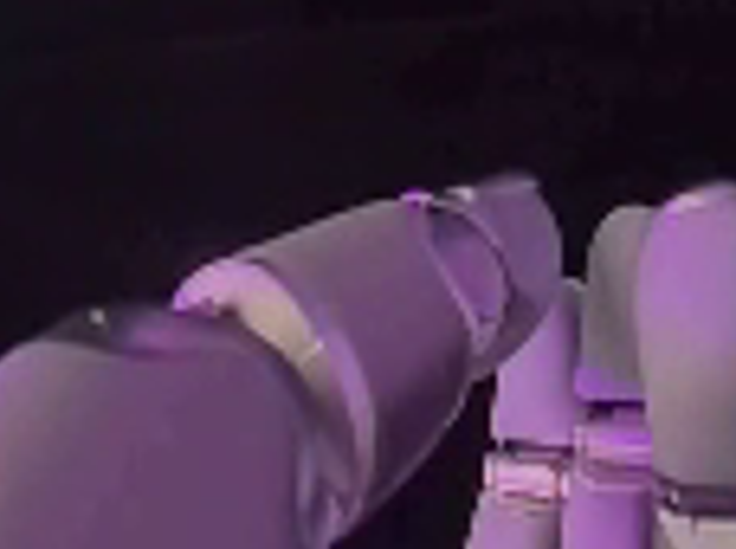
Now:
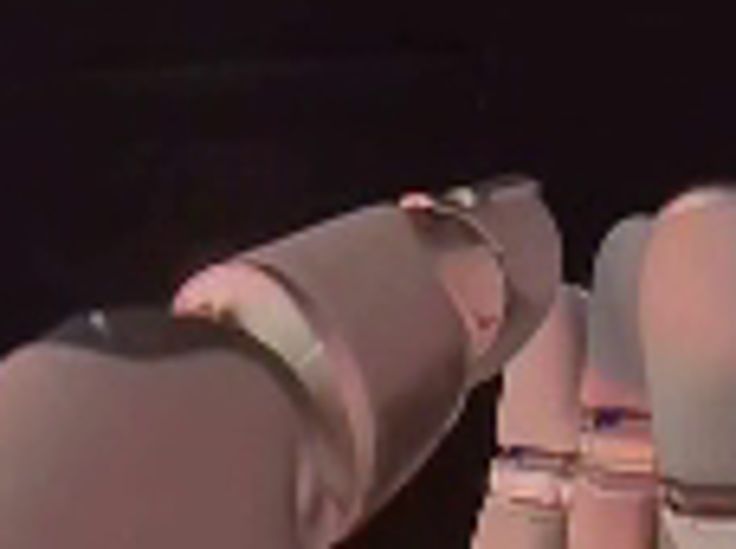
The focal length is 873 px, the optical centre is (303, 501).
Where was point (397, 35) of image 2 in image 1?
[408, 5]
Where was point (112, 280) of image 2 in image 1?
[119, 272]
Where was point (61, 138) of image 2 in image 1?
[75, 117]
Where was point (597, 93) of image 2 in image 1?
[608, 57]
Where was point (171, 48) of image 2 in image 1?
[182, 24]
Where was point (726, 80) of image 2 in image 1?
out of view
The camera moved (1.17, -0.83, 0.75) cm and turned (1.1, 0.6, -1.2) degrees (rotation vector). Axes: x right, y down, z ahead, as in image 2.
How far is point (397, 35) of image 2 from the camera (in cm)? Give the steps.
Same point in image 1: (408, 5)
Lens distortion: too large to triangulate
Estimated depth: about 83.7 cm
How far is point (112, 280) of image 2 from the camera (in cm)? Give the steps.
Same point in image 1: (119, 272)
Lens distortion: too large to triangulate
Estimated depth: about 82.7 cm
